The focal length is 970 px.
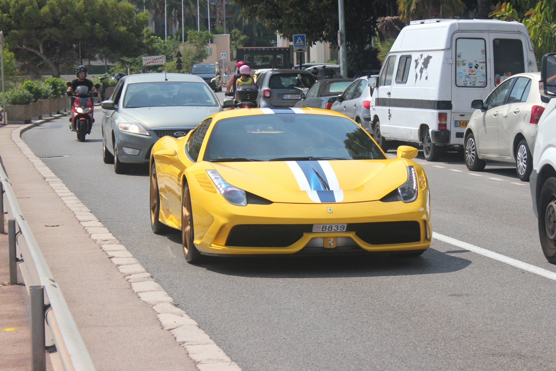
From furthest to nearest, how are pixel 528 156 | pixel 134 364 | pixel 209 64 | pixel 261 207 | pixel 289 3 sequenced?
pixel 209 64 → pixel 289 3 → pixel 528 156 → pixel 261 207 → pixel 134 364

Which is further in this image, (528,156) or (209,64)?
(209,64)

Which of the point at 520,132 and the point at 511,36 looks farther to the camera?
the point at 511,36

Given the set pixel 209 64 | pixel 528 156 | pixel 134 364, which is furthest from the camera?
pixel 209 64

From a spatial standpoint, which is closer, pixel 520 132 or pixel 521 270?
pixel 521 270

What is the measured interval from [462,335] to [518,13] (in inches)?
791

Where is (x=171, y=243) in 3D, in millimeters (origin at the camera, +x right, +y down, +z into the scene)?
(-1009, 555, 9281)

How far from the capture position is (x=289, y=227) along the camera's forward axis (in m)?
7.45

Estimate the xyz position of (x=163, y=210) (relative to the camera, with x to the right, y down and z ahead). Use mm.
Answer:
(-1118, 241, 9519)

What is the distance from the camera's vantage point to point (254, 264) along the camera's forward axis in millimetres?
8141

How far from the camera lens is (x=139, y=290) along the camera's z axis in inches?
280

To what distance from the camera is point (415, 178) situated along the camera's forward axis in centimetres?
803

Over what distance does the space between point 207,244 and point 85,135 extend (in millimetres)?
17957

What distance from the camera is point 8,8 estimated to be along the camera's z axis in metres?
77.3

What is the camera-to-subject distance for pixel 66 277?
769cm

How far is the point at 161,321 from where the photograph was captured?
6164 mm

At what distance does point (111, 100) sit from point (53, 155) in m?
3.35

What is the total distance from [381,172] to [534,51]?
12.6m

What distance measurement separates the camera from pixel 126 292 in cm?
706

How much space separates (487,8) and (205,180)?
24785 mm

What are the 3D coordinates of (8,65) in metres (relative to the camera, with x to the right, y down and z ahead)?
(-11.89, -5.29, 43.27)

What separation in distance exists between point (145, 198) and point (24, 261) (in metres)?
7.27

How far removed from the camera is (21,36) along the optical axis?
252 ft
